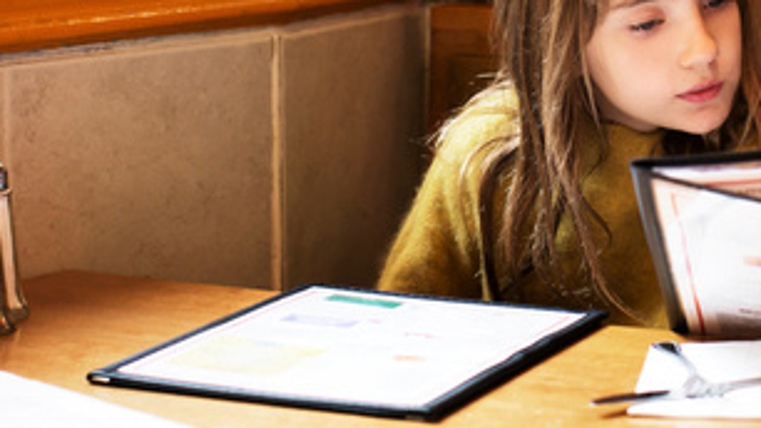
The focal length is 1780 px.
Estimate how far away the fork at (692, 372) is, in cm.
151.3
